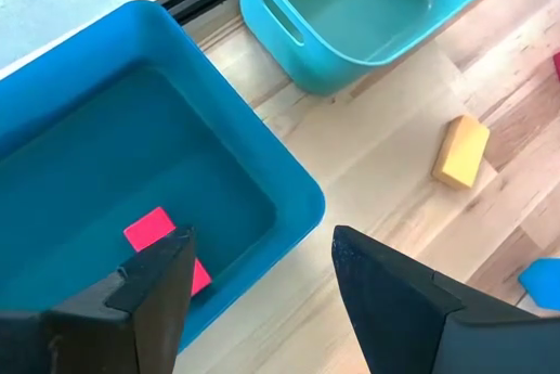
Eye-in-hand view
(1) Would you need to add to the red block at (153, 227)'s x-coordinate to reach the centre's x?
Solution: Yes
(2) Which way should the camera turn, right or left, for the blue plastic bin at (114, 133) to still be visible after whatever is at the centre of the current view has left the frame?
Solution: Left
